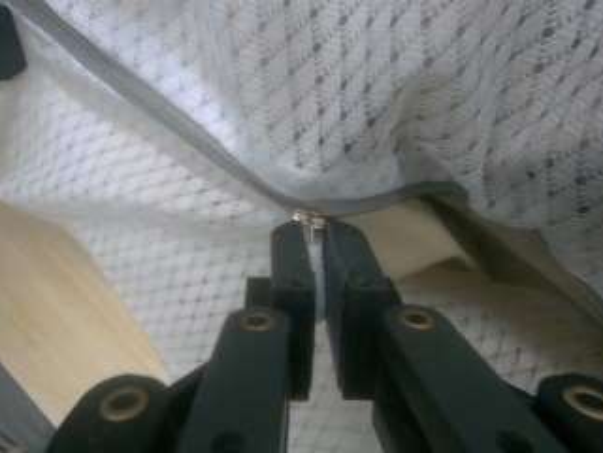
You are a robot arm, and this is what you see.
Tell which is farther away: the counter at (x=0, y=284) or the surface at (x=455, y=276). counter at (x=0, y=284)
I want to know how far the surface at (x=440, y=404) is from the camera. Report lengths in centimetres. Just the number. 5.1
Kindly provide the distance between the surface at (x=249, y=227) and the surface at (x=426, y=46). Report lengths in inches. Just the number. 2.8
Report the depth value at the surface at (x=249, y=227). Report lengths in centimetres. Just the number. 13.2
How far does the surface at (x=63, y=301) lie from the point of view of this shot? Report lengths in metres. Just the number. 0.182
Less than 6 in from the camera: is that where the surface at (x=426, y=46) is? Yes.
